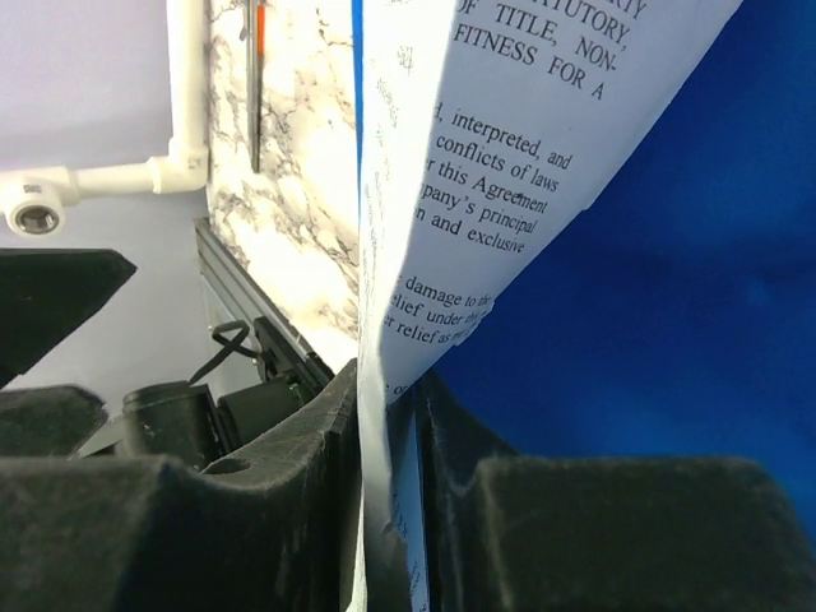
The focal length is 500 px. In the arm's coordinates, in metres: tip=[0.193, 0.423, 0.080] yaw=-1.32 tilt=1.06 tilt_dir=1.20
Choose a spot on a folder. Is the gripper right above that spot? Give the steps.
Folder: pixel (664, 281)
Where the gripper would land: (541, 327)
Offset right in the picture ≈ 0.043 m
Offset up in the picture ≈ 0.028 m
Picture right, in the arm's axes = (cos(yaw), sin(yaw)) = (cos(-1.32), sin(-1.32)) = (0.248, -0.969)
Picture up, in the arm's axes = (-sin(yaw), cos(yaw)) = (0.969, 0.248)
Move = offset right * picture right + offset up * picture up = 0.043 * (0.248, -0.969) + 0.028 * (0.969, 0.248) = (0.038, -0.035) m
Target = tip + move = (0.193, 0.423) + (0.038, -0.035) = (0.231, 0.388) m
Length of the move = sqrt(0.038^2 + (-0.035)^2) = 0.052 m
Lined up (within 0.02 m)? 0.052 >= 0.02, so no
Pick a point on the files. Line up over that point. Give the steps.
Files: pixel (485, 153)
Where the gripper would land: (541, 327)
Offset right in the picture ≈ 0.046 m (as if seen from straight overhead; perspective puts the point's pixel left of the landing spot)
Offset up in the picture ≈ 0.064 m
Picture right, in the arm's axes = (cos(yaw), sin(yaw)) = (cos(-1.32), sin(-1.32)) = (0.248, -0.969)
Picture up, in the arm's axes = (-sin(yaw), cos(yaw)) = (0.969, 0.248)
Move = offset right * picture right + offset up * picture up = 0.046 * (0.248, -0.969) + 0.064 * (0.969, 0.248) = (0.073, -0.029) m
Target = tip + move = (0.193, 0.423) + (0.073, -0.029) = (0.266, 0.394) m
Length of the move = sqrt(0.073^2 + (-0.029)^2) = 0.079 m
Lined up before the move (within 0.02 m)? 0.079 >= 0.02, so no
